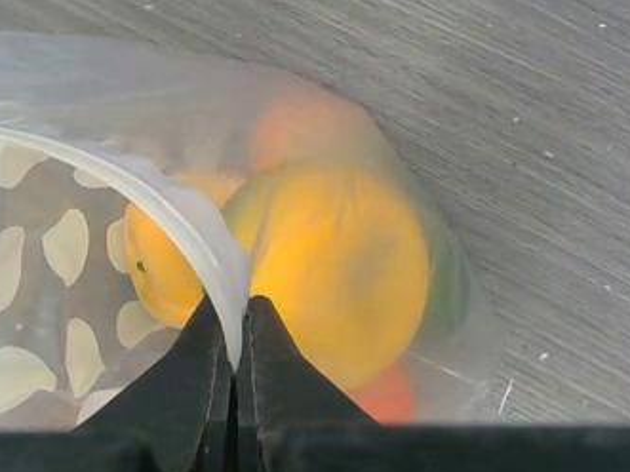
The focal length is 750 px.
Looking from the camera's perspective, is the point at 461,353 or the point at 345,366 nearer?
the point at 345,366

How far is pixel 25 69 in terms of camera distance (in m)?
0.365

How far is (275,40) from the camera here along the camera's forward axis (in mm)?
360

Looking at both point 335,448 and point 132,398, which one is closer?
point 335,448

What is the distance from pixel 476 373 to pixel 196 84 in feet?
0.618

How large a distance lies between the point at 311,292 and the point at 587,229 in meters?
0.170

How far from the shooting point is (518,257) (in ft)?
1.145

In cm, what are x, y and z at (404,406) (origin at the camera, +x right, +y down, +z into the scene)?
(3.9, 7.6, 34.1)

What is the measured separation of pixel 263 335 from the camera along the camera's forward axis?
0.382 feet

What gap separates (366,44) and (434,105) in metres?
0.044

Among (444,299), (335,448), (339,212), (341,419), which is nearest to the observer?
(335,448)

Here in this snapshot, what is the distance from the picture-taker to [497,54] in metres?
0.354

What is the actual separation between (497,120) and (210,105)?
0.442 ft

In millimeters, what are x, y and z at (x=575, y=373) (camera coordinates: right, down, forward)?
(115, 61, 345)

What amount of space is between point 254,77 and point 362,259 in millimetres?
153

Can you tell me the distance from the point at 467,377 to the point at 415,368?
24 millimetres

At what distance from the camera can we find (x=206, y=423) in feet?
0.273

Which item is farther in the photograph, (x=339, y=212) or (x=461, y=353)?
(x=461, y=353)

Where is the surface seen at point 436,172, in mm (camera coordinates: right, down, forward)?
(56, -30, 353)

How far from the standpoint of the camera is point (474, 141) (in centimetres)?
35.2

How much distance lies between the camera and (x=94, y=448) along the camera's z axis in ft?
0.117

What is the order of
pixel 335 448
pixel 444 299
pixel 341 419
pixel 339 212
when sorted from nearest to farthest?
pixel 335 448
pixel 341 419
pixel 339 212
pixel 444 299

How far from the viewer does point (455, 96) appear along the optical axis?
0.354m
